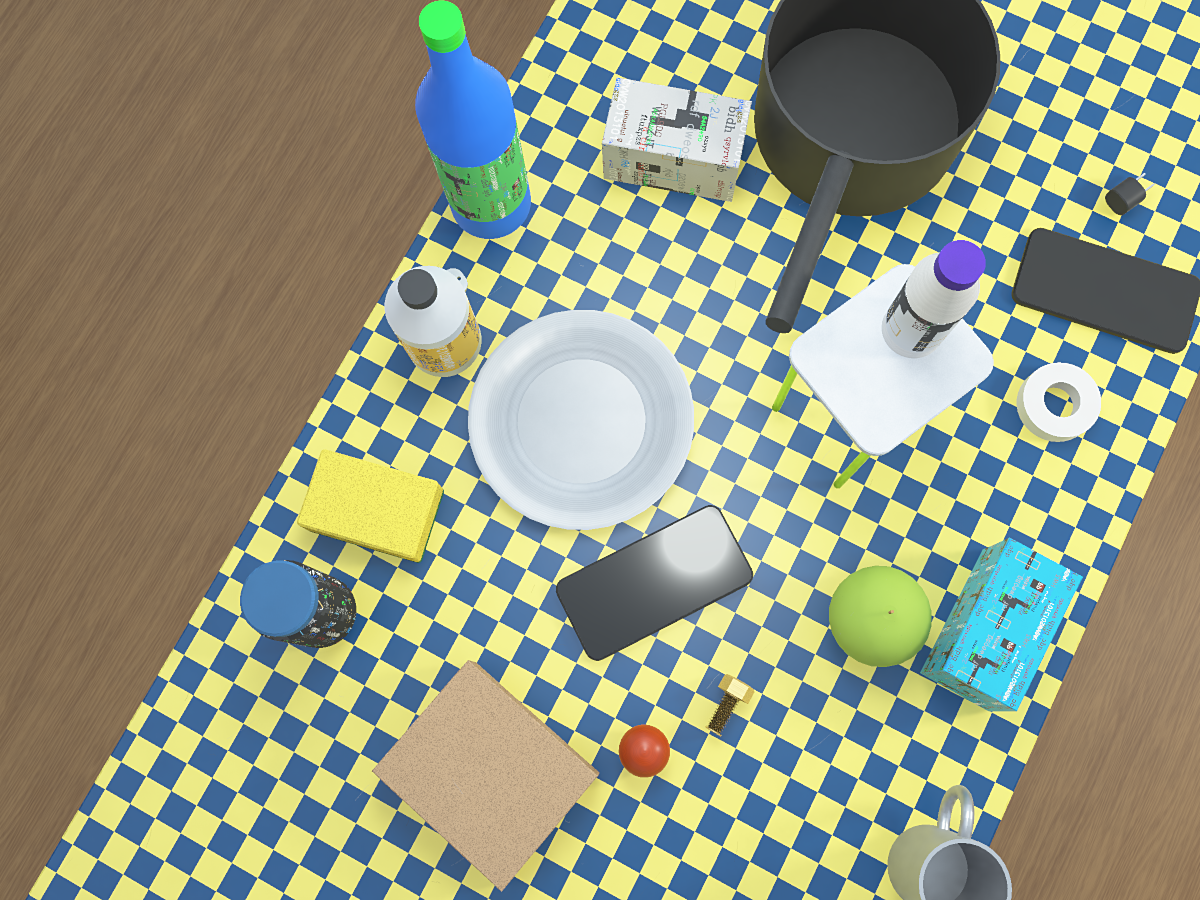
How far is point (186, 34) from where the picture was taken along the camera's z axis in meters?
1.892

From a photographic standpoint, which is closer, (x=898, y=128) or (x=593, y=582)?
(x=593, y=582)

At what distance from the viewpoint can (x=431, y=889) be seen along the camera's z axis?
0.989 m

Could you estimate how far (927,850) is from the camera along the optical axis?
891 mm

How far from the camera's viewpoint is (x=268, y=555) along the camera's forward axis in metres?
1.052

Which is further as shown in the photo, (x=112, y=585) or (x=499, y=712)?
(x=112, y=585)

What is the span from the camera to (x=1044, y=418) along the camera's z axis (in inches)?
40.96

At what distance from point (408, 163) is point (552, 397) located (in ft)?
2.940

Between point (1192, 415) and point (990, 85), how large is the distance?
2.995 ft

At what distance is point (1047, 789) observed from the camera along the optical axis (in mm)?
1616

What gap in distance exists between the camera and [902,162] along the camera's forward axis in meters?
0.992

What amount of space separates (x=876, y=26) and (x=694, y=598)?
57.2 cm

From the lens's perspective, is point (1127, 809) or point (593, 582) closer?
point (593, 582)

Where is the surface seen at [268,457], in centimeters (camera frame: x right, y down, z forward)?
(-48.5, 1.1, 174.2)

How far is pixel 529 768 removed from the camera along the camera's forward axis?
3.141ft

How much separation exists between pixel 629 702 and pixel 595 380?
0.937 feet

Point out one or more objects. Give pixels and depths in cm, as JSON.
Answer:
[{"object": "ball", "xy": [644, 751], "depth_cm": 96.6}, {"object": "bottle", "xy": [934, 299], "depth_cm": 79.1}]

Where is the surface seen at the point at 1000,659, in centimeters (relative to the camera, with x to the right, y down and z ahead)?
(31.6, 16.5, 94.1)
